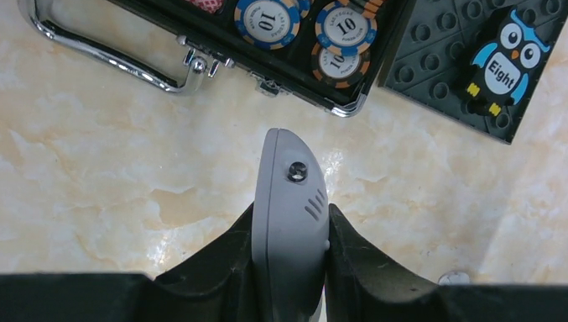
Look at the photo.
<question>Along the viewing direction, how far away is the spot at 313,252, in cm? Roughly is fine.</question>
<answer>10 cm.</answer>
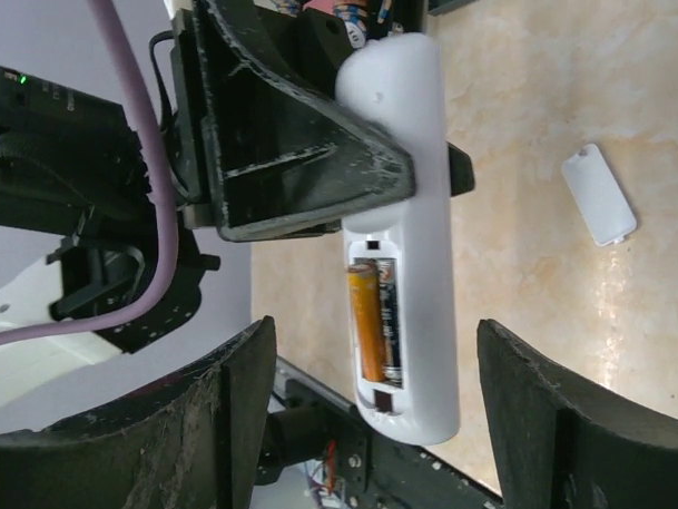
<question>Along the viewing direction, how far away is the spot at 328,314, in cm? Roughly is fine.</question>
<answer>57 cm.</answer>
